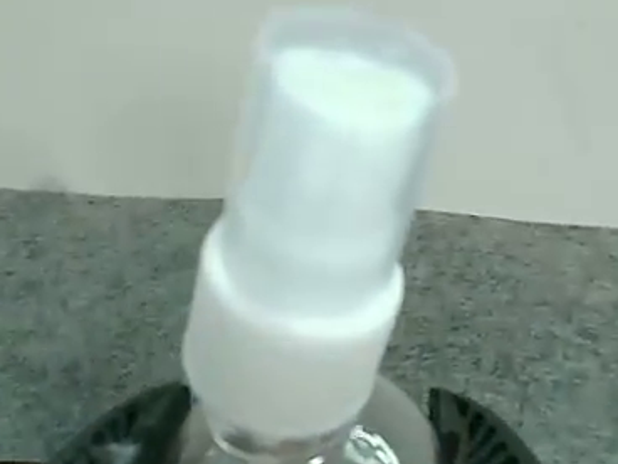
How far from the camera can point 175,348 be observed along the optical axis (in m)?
0.245

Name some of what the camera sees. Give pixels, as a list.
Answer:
- capped bottle (303, 261)

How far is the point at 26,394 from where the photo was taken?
23.2 cm

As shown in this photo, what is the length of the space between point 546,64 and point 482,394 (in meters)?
0.108

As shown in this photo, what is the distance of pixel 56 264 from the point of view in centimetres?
28.0

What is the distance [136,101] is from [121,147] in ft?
0.075

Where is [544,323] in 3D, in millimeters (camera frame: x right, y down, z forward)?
(76, 30, 245)

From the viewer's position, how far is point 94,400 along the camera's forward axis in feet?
0.751

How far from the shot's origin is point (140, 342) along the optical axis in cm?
24.7

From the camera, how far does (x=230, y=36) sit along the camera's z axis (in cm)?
26.2

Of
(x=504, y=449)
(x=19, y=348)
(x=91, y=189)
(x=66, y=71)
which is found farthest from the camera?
(x=91, y=189)

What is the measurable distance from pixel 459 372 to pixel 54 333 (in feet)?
0.438

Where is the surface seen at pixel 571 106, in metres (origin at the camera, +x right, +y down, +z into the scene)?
(0.087, -0.042, 0.257)

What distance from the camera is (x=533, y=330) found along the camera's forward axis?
9.59 inches

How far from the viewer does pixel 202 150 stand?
29.4cm

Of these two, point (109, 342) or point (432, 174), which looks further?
point (432, 174)

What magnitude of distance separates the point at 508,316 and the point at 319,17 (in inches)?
4.53
